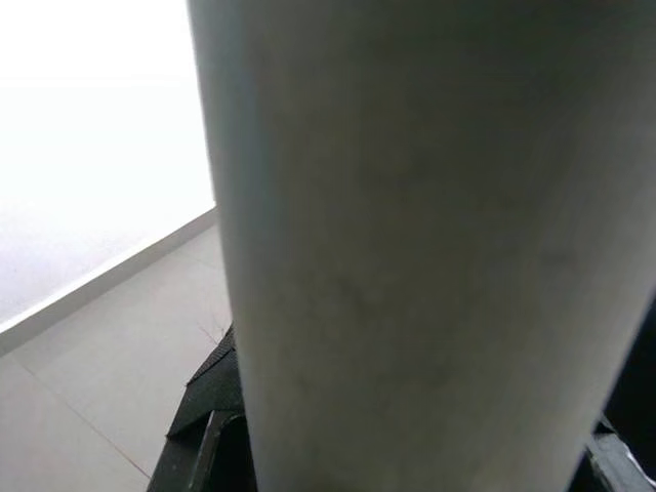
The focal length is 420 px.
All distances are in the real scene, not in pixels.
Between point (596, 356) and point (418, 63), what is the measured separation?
0.044m

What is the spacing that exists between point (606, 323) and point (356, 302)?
0.108 feet

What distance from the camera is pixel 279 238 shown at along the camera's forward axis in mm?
51

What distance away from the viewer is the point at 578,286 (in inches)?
1.93

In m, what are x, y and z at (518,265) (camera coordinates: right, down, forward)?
(0.022, 0.003, 0.048)

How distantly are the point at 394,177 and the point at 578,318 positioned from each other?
0.096 ft

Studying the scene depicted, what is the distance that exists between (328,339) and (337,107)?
0.090ft

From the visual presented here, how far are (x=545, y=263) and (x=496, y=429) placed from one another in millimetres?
24

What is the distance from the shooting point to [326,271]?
4.9 cm

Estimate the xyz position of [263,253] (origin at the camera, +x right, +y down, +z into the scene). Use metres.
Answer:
(-0.008, 0.002, 0.053)

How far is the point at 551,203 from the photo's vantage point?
47 millimetres

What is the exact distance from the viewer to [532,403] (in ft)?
0.178

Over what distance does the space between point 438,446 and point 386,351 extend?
0.66 inches

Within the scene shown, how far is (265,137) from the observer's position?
0.162 feet

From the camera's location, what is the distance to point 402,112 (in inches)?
1.78

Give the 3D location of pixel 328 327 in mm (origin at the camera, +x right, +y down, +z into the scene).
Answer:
(0, 11, 50)

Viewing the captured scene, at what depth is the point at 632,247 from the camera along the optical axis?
0.162ft

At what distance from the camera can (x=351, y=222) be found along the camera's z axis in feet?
0.157
